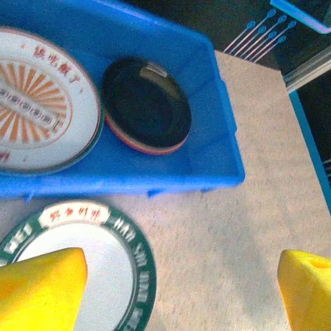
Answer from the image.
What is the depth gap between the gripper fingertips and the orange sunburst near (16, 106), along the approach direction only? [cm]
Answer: 22.2 cm.
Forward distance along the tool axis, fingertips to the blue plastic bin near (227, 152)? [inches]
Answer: 10.9 in.
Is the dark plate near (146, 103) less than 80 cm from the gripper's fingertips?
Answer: Yes.
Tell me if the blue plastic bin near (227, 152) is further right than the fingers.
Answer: Yes.
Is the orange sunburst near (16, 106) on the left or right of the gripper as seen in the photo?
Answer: Left.
